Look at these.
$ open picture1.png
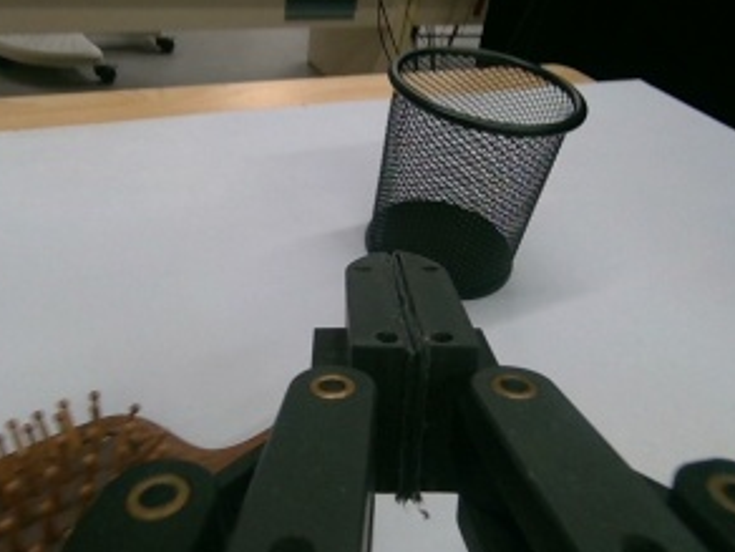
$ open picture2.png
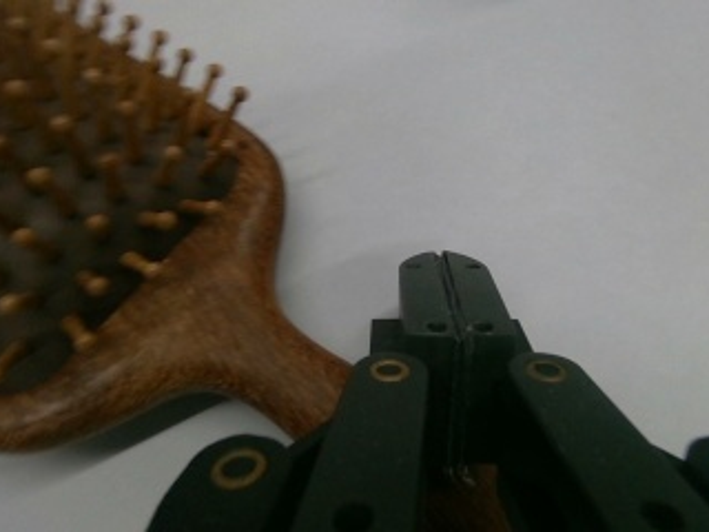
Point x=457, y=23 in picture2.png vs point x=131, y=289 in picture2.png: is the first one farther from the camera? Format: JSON {"result": true}
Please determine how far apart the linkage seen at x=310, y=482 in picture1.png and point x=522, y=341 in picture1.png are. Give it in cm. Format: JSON {"result_cm": 22.8}
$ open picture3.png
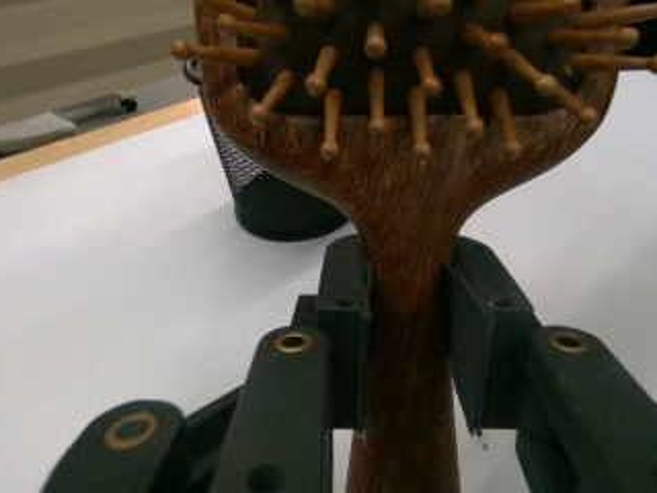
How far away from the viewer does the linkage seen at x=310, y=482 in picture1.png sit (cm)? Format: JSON {"result_cm": 5.3}
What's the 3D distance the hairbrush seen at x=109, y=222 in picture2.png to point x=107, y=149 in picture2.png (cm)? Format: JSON {"result_cm": 1.4}
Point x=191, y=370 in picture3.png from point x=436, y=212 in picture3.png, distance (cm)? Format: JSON {"result_cm": 16.2}
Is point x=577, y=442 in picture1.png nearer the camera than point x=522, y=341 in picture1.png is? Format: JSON {"result": true}
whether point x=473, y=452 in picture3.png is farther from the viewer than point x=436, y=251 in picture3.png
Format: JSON {"result": true}
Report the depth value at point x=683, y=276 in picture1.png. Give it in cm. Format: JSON {"result_cm": 33.2}
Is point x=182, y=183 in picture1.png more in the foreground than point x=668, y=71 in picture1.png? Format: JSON {"result": true}
